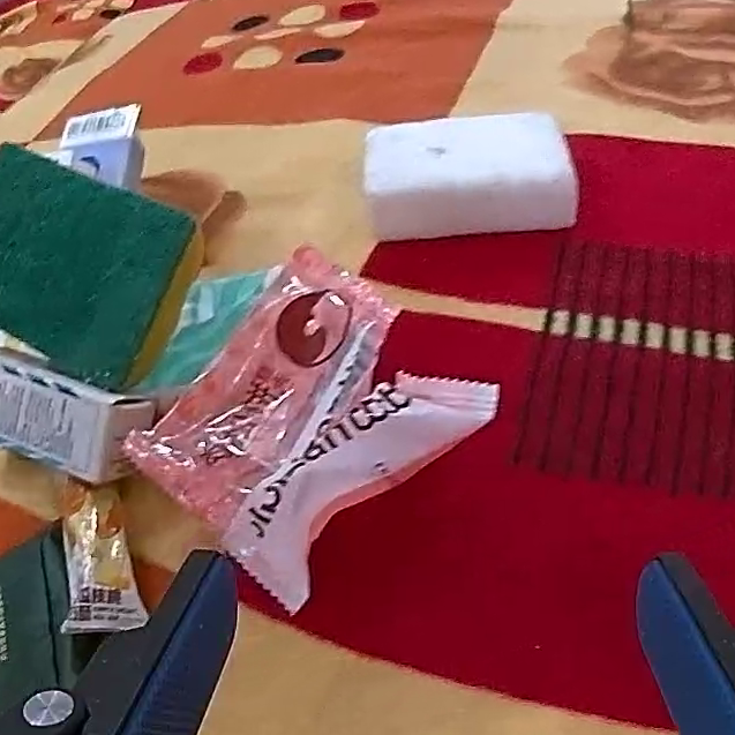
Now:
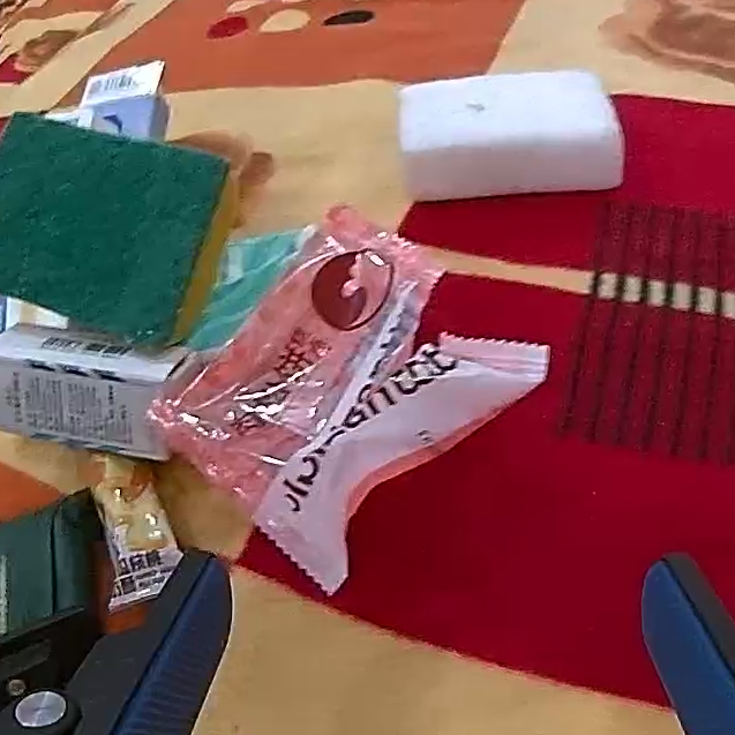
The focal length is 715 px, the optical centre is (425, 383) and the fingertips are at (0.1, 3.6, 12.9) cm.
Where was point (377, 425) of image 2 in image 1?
[336, 457]
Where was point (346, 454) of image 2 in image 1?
[307, 484]
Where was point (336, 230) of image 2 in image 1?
[301, 270]
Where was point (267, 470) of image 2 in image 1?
[234, 498]
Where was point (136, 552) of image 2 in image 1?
[100, 586]
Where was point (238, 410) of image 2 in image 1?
[207, 441]
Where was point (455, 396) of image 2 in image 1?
[410, 431]
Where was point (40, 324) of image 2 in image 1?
[20, 351]
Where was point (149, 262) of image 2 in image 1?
[113, 308]
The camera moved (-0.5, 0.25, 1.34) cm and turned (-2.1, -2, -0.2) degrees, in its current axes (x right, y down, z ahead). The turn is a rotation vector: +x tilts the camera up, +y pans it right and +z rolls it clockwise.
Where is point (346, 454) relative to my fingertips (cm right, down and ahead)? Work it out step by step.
Same point in image 1: (307, 484)
Lens distortion: too large to triangulate
Depth by eye ≈ 19.0 cm
Right of the camera = (x − centre x) × depth / focal length = (346 − 425) × 19.0 / 715 = -2.1 cm
Down from the camera = (y − centre y) × depth / focal length = (454 − 383) × 19.0 / 715 = 1.9 cm
From the fingertips = (right, down, depth) − fingertips = (-2.1, 1.9, 19.0) − (0.1, 3.6, 12.9) = (-2.2, -1.7, 6.1) cm
If I closed now, would that point be between the fingertips? no
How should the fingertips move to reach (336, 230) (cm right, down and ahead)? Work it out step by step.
Same point in image 1: (301, 270)
Lens distortion: too large to triangulate
Depth by eye ≈ 21.7 cm
Right of the camera ≈ -2.8 cm
Down from the camera ≈ -4.8 cm
From the fingertips = (right, down, depth) − fingertips = (-2.8, -4.8, 21.7) − (0.1, 3.6, 12.9) = (-2.9, -8.4, 8.8) cm
If I closed now, would that point be between the fingertips? no
